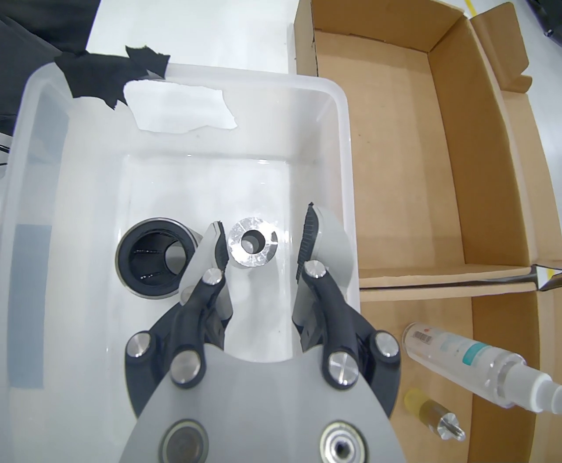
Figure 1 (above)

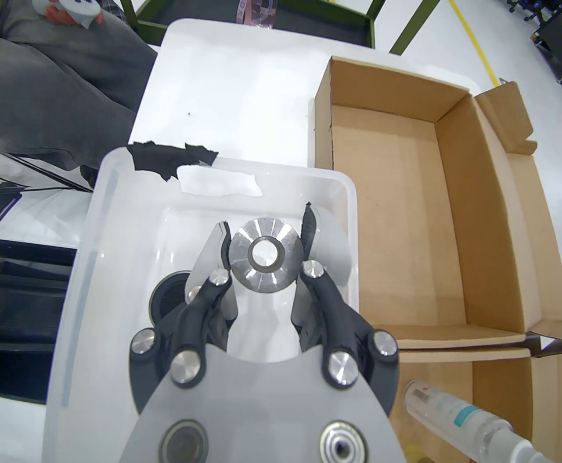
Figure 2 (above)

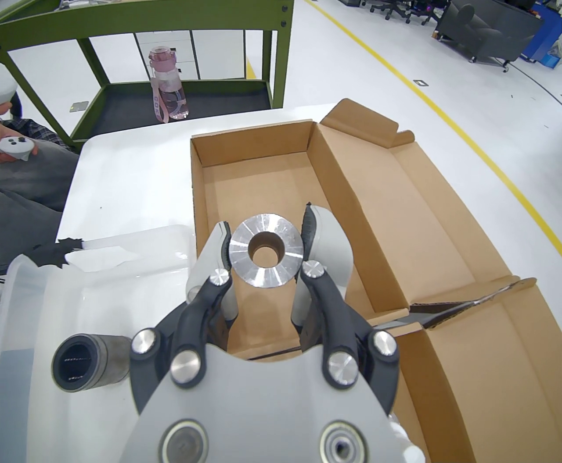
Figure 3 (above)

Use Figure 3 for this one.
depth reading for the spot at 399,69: 194.0 centimetres
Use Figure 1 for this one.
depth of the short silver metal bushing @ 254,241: 16.7 centimetres
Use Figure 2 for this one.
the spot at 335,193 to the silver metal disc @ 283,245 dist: 9.8 centimetres
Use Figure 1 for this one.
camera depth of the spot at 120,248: 12.9 centimetres
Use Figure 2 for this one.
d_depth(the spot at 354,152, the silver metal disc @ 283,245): 18.5 centimetres
